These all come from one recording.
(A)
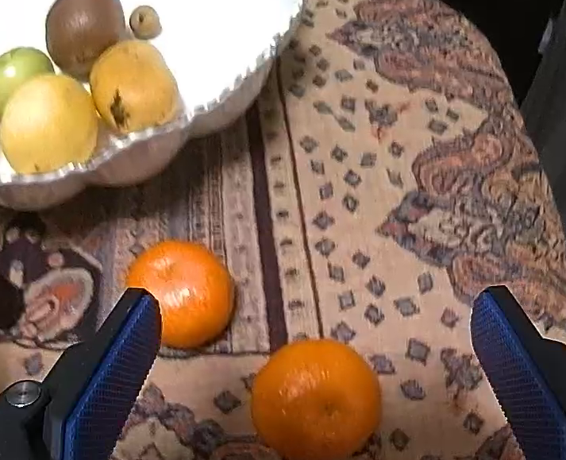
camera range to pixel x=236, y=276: 229 millimetres
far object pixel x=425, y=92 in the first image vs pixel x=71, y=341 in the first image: pixel x=425, y=92 in the first image
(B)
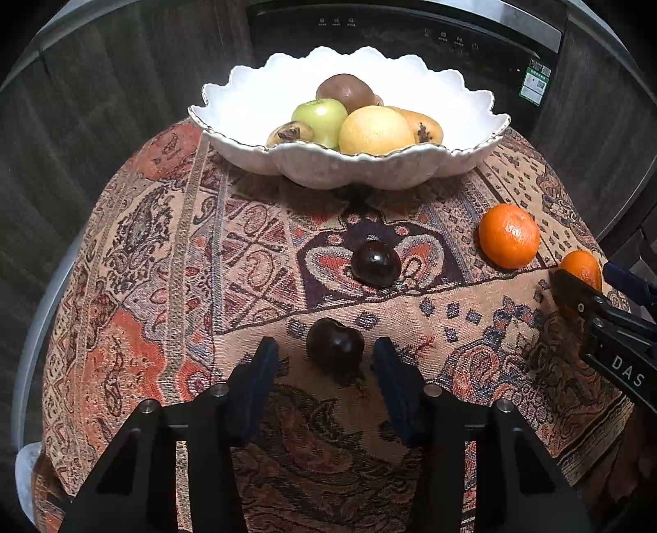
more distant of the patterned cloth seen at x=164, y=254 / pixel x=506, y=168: pixel x=506, y=168
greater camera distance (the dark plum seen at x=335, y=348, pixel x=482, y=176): pixel x=482, y=176
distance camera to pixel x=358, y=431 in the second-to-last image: 162 millimetres
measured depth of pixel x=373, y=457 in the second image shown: 99 millimetres
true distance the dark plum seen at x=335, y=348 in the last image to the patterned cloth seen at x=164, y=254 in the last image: 146 millimetres
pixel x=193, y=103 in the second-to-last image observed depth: 279 millimetres
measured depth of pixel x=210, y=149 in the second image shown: 231 millimetres
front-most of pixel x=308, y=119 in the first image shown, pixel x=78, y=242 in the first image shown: pixel x=78, y=242 in the first image shown
